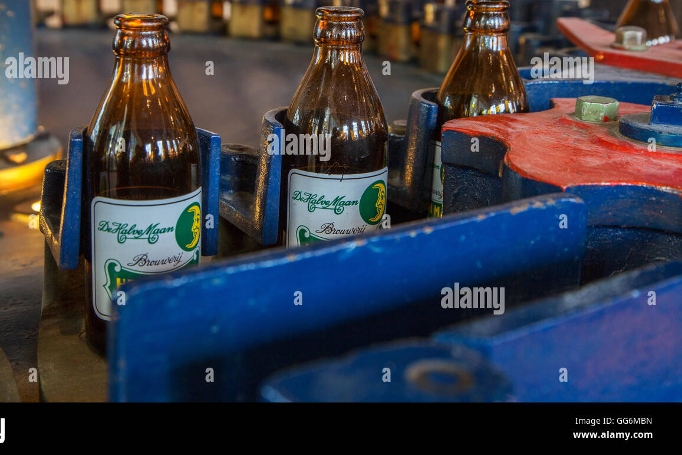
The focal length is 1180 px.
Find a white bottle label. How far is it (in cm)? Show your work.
Location: (140, 242)
Endpoints: (91, 274), (200, 202)
Size in the image = √((200 - 91)² + (274 - 202)²) = 131 px
Actual size ≈ 7.4 cm
Distance = focal length · actual size / size in the image = 1180 · 7.4 / 131 = 66.7 cm
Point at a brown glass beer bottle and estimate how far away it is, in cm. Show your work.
Location: (139, 173)
Endpoints: (102, 348), (151, 15)
Size in the image = √((151 - 102)² + (348 - 15)²) = 337 px
Actual size ≈ 19.5 cm
Distance = focal length · actual size / size in the image = 1180 · 19.5 / 337 = 68.3 cm
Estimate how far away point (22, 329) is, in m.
0.768
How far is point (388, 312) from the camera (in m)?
0.585
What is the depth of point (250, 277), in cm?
53.7
